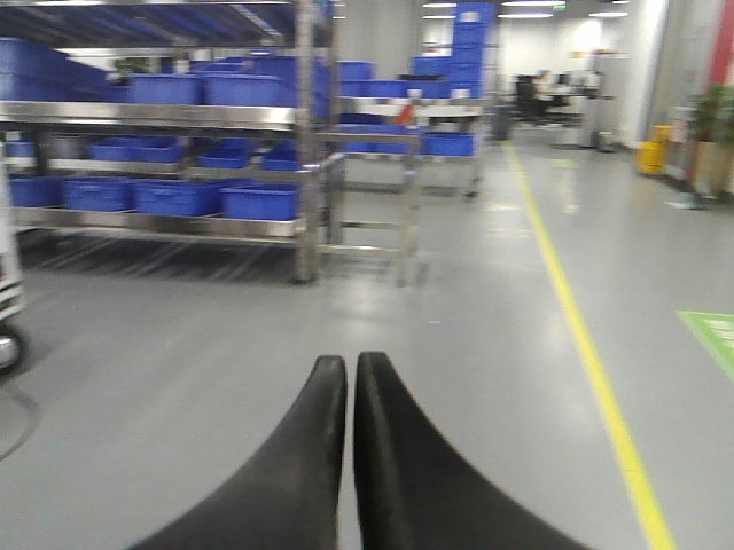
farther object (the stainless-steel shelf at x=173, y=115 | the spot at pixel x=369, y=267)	the spot at pixel x=369, y=267
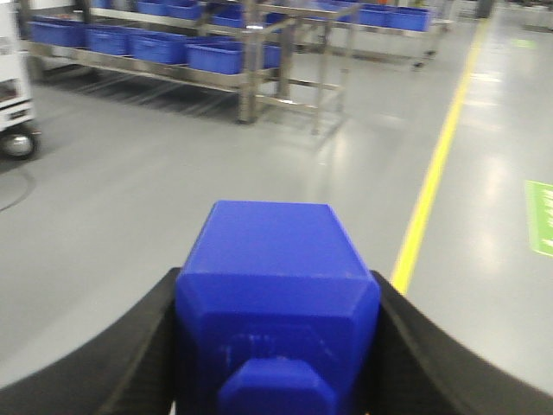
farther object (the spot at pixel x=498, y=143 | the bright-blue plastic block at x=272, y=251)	the spot at pixel x=498, y=143
